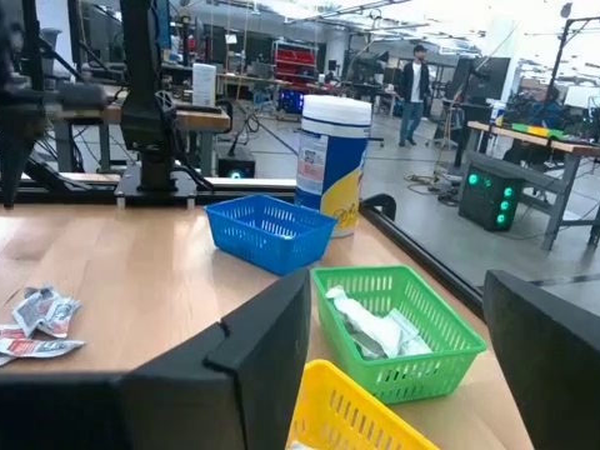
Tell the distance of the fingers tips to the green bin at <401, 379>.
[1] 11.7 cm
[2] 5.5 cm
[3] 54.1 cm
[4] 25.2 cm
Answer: [4] 25.2 cm
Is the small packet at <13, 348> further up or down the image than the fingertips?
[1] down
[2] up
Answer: [1] down
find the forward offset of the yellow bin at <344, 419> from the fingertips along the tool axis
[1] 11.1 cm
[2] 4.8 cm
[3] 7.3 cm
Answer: [1] 11.1 cm
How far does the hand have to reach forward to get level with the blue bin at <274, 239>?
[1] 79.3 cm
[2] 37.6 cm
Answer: [2] 37.6 cm
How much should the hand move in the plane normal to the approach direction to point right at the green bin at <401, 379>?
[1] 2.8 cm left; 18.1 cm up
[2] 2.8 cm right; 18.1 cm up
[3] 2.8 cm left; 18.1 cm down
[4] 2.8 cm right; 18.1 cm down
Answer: [4] 2.8 cm right; 18.1 cm down
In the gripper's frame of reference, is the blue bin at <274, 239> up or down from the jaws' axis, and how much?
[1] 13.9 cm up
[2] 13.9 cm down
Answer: [2] 13.9 cm down
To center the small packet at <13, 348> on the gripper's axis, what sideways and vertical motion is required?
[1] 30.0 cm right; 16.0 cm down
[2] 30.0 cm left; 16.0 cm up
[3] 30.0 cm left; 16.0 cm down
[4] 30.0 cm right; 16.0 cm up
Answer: [3] 30.0 cm left; 16.0 cm down
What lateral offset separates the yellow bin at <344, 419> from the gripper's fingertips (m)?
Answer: 0.018 m left
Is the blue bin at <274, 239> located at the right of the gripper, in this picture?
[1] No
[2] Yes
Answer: [1] No
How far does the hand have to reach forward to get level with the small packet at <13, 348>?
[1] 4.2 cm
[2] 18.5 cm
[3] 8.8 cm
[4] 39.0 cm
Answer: [2] 18.5 cm
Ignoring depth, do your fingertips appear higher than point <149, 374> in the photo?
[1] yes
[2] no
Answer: [1] yes
